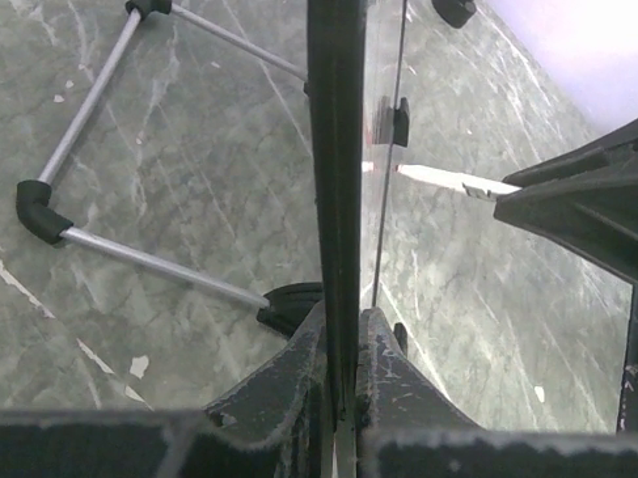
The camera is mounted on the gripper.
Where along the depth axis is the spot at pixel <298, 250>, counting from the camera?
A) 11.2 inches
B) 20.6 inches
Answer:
A
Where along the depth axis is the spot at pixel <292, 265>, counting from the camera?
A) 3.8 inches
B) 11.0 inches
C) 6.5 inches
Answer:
B
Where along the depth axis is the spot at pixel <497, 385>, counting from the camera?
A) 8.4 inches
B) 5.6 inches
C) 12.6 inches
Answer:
C
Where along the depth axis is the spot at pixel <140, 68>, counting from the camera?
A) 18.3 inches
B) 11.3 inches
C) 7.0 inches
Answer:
B
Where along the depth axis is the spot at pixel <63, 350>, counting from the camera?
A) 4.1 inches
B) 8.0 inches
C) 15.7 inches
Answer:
B
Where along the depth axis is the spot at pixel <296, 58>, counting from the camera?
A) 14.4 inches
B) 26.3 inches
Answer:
A
